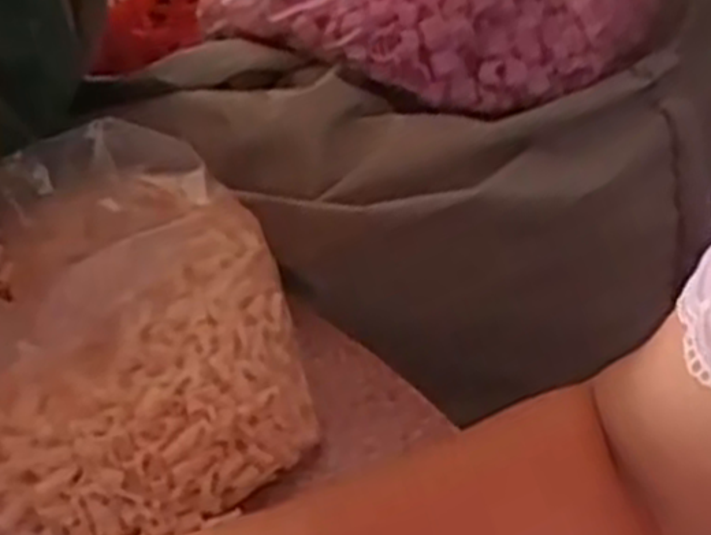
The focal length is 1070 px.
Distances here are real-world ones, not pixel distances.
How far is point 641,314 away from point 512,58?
0.220 m

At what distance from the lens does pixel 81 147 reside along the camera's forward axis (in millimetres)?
501

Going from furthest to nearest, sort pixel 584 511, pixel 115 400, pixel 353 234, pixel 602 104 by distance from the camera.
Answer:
pixel 602 104
pixel 353 234
pixel 115 400
pixel 584 511

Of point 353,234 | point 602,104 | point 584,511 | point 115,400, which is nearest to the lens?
point 584,511

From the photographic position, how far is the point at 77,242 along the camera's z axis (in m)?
0.530

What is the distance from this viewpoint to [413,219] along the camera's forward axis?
1.970ft

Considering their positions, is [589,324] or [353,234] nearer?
[353,234]

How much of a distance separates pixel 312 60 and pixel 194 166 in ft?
0.499

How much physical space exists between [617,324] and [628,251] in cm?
5.7

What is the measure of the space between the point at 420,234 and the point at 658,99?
0.193m

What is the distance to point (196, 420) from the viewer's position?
0.447 m

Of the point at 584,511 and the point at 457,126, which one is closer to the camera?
the point at 584,511

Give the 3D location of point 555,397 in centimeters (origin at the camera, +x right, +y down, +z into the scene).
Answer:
(7.5, 4.9, 40.7)

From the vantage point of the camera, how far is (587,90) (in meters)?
0.659

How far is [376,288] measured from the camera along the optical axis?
0.624m

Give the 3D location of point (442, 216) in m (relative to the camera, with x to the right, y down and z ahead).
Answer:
(0.049, -0.029, 0.606)

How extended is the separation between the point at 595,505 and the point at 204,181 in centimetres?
24.9

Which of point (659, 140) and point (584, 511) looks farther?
point (659, 140)

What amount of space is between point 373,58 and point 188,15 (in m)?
0.237

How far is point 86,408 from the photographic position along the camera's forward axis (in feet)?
1.492

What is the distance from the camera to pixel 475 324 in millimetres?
674

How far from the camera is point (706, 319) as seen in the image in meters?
0.344

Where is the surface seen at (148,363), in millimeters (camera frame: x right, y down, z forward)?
(-88, 41, 453)
